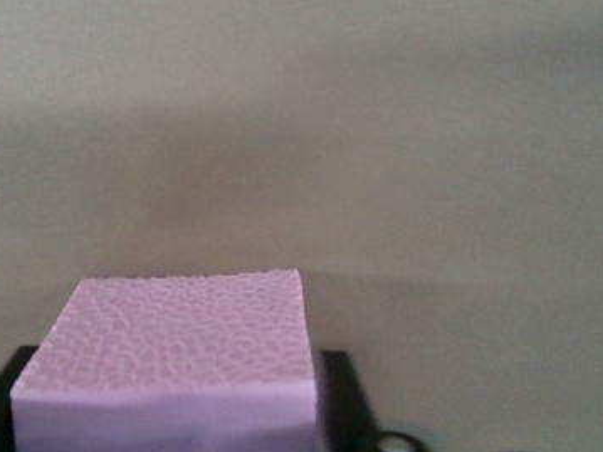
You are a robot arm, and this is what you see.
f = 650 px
- Distance from the end of the fingers to the pale block at 165,397, please. Reply in plain English.
- roughly 5.4 cm
